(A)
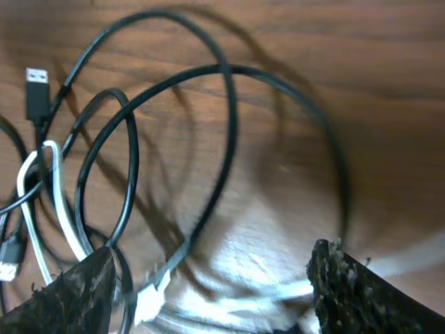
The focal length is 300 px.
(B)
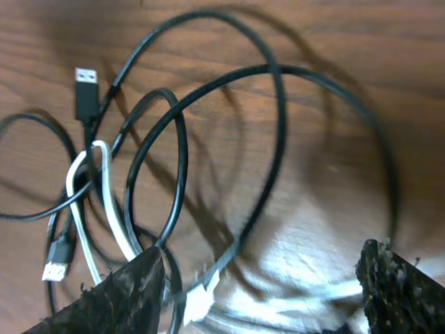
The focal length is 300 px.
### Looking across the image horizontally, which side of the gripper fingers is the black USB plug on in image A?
Left.

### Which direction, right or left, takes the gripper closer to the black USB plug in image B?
Left.

